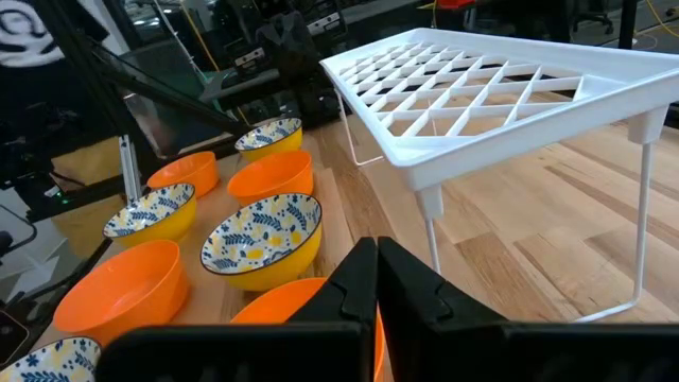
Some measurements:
* **L/R of the cream blue-and-yellow floral bowl at x=260, y=247 w.r.t. gripper:** Left
* **forward distance from the jaw tips along the tool axis to the cream blue-and-yellow floral bowl at x=260, y=247:** 24.0 cm
